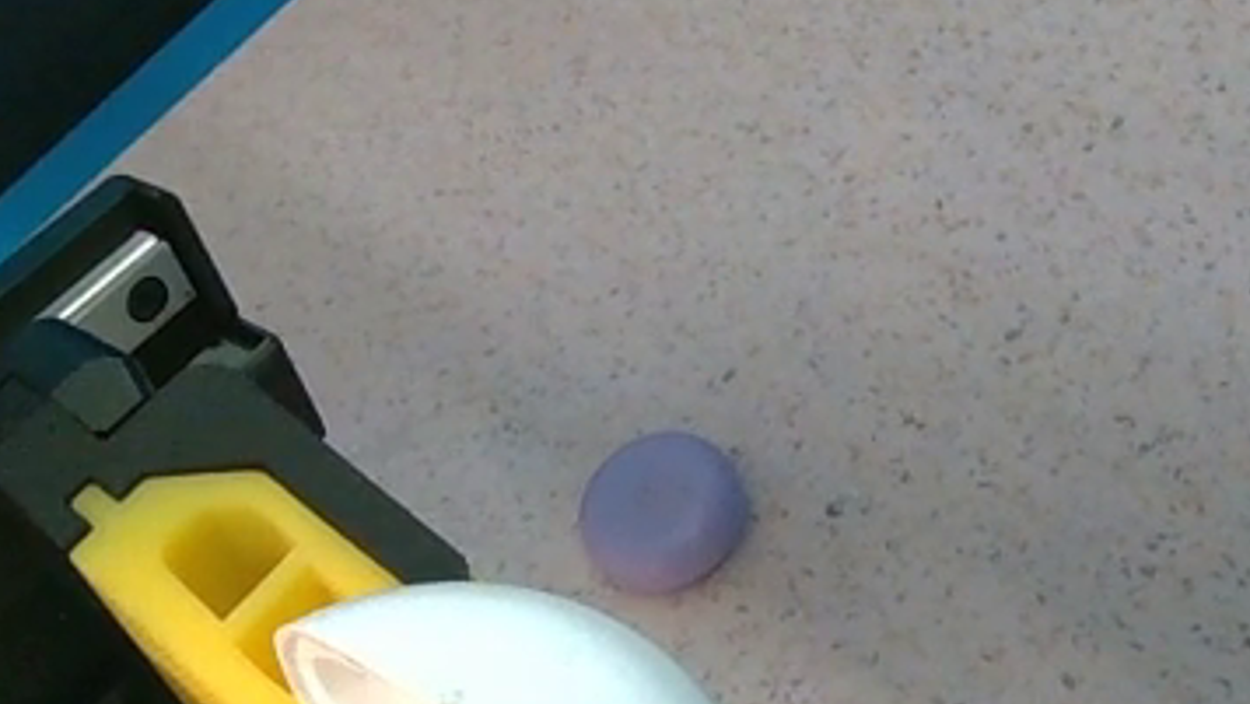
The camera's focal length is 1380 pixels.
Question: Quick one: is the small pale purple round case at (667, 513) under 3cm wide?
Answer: no

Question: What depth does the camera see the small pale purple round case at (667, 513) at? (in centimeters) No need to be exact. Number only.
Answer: 39

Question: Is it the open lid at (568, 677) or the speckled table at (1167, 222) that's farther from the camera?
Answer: speckled table

